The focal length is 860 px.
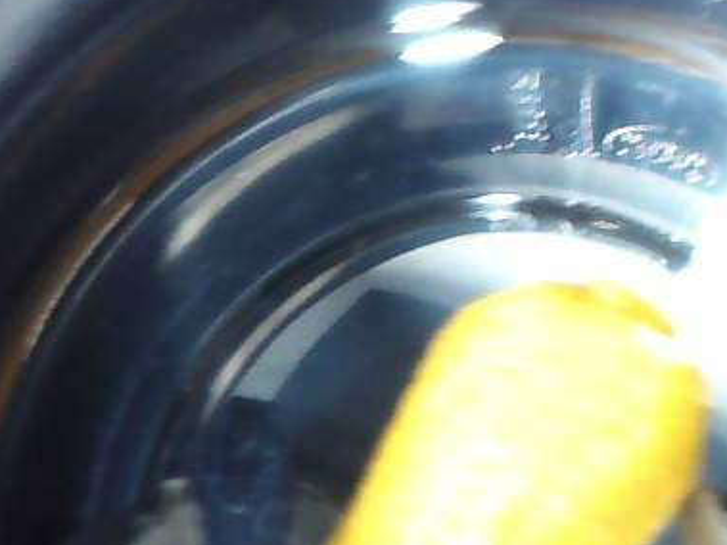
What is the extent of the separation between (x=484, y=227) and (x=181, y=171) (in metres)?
0.058

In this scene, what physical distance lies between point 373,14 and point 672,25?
0.047m

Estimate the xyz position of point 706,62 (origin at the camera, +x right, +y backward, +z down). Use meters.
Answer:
(0.054, -0.136, -0.033)

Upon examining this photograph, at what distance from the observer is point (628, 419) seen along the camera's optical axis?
10.6cm

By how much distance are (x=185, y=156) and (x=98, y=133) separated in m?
0.015

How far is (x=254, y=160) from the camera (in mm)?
159

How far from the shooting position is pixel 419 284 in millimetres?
172

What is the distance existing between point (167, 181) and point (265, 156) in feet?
0.057

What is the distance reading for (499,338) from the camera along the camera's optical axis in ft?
0.368

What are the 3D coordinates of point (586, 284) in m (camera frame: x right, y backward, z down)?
(0.031, -0.117, 0.002)

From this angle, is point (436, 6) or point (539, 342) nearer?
point (539, 342)

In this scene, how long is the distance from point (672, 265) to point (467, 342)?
62 millimetres

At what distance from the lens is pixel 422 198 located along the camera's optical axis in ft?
0.559

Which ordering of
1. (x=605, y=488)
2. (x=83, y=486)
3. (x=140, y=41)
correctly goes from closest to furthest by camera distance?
(x=605, y=488), (x=140, y=41), (x=83, y=486)

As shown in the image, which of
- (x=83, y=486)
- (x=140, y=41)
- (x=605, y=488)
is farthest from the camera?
(x=83, y=486)

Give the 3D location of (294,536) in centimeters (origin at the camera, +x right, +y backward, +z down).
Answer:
(-1.3, -16.2, 5.0)

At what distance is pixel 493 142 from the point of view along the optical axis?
16.1 cm

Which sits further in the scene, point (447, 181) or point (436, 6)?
point (447, 181)

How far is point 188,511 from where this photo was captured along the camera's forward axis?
133 mm

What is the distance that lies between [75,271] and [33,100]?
0.104ft

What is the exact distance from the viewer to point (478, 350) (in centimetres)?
11.3

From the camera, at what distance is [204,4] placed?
0.136 m

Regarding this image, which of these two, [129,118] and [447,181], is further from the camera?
[447,181]
